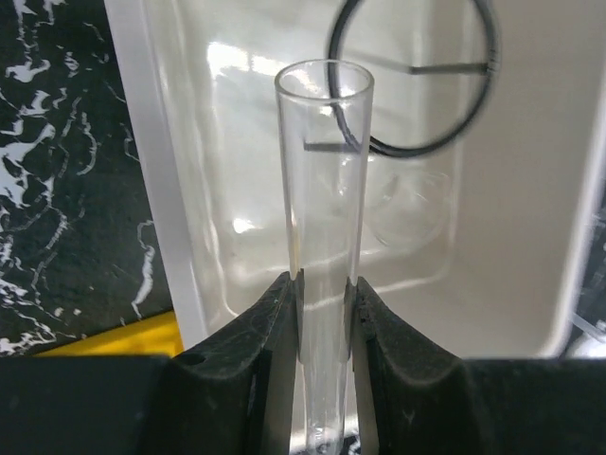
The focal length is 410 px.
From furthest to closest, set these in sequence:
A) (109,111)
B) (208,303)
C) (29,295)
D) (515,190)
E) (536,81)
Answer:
(29,295), (109,111), (515,190), (536,81), (208,303)

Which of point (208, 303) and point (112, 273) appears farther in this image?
point (112, 273)

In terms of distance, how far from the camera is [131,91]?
136mm

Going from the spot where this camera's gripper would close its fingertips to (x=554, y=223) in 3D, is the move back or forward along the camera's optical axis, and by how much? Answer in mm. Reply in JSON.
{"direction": "forward", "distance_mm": 67}

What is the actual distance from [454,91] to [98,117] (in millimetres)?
237

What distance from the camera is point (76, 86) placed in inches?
10.15

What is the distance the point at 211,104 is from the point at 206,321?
159mm

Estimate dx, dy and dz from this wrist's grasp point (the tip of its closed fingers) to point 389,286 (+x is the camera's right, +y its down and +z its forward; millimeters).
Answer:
(63, 29, 179)

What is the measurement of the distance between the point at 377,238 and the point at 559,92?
0.180 meters

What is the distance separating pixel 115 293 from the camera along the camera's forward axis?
1.025ft

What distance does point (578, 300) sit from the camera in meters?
0.446

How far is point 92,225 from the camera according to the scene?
0.952 ft

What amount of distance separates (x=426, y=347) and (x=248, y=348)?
0.035 m

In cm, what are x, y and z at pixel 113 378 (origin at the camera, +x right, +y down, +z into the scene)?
(-1.5, 1.2, 3.4)

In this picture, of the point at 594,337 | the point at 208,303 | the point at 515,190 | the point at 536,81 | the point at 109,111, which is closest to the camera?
the point at 208,303

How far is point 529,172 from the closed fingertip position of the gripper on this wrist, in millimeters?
154

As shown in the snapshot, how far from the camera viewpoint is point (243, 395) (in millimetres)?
58

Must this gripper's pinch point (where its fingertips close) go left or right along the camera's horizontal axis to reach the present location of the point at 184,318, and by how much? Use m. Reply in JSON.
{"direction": "left", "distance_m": 0.056}

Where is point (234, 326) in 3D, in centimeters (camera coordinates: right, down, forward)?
(-1.5, 2.3, 9.5)

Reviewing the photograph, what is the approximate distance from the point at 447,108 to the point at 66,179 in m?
0.264

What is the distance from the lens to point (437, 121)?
0.302m

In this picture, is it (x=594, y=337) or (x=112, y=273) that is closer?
(x=112, y=273)

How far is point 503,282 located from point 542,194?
0.067 meters

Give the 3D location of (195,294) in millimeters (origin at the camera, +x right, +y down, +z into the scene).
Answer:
(-43, 27, 168)

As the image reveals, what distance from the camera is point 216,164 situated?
0.291 meters

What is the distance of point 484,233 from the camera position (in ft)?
0.899

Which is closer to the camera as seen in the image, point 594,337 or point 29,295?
point 29,295
